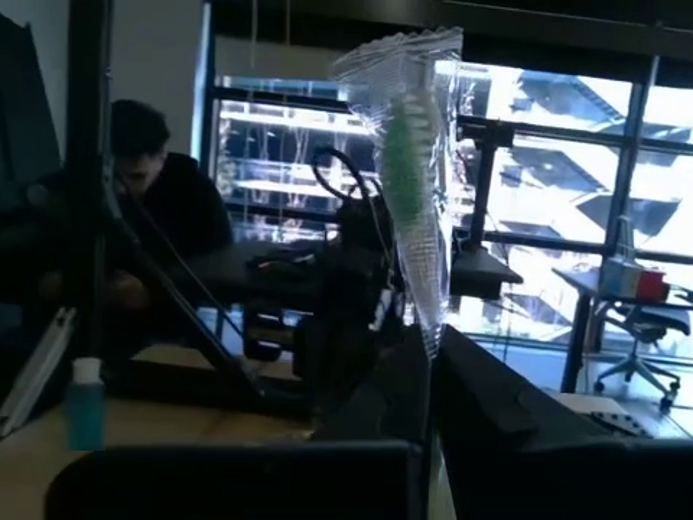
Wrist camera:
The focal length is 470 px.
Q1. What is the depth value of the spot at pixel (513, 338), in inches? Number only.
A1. 126.5

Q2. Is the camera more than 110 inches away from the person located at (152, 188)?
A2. no

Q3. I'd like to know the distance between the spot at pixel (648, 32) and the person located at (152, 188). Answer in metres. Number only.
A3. 3.317

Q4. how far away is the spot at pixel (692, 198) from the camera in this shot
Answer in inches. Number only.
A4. 120.0

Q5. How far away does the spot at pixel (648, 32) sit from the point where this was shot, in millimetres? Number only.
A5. 2935

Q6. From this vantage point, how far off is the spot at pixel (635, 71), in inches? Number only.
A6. 118.3

